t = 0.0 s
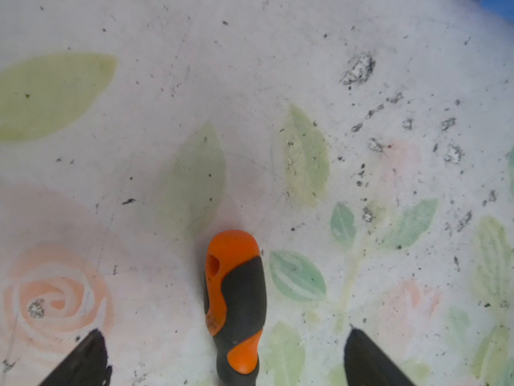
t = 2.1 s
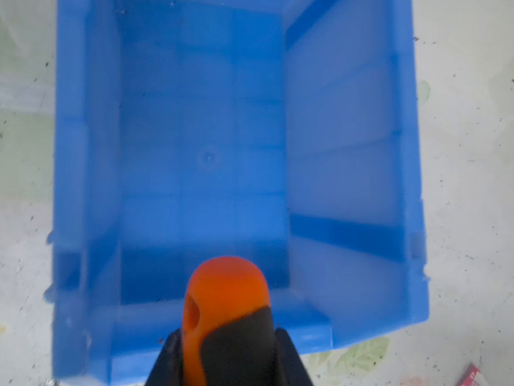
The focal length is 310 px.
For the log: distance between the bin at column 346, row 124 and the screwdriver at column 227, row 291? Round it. 5 in
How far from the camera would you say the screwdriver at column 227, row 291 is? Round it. 3 in
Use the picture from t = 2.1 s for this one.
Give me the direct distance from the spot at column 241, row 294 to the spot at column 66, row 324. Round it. 3 in
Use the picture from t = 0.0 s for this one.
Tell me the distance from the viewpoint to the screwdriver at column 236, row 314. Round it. 5 in
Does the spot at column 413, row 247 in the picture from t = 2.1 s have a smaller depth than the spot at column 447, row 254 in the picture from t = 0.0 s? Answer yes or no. yes
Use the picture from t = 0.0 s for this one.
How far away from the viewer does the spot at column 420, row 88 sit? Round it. 6 in
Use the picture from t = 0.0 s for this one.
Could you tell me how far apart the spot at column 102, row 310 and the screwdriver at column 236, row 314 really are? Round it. 2 in
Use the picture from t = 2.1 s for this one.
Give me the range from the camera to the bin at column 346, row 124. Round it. 7 in
